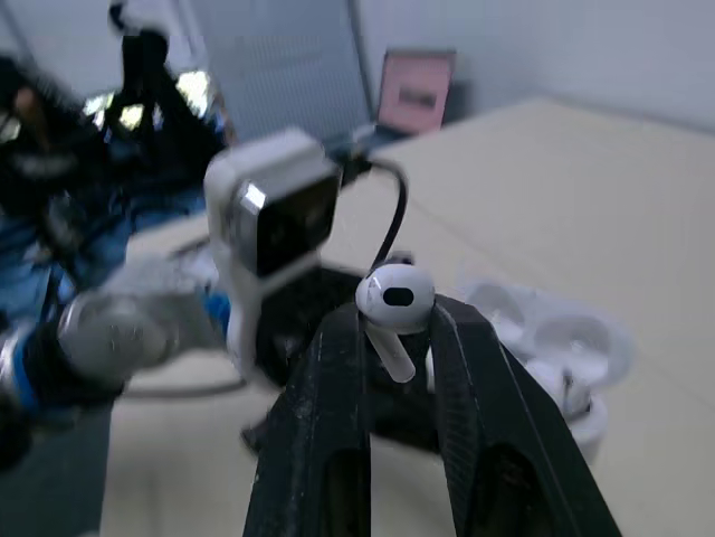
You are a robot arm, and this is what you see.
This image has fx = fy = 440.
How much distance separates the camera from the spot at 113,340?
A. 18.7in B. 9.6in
B
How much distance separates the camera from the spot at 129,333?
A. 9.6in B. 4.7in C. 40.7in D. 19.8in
A
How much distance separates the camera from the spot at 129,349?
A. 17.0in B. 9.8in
B
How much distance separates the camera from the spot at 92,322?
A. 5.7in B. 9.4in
B
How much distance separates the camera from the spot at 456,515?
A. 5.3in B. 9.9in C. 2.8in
C
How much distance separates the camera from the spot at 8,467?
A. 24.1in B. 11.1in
B
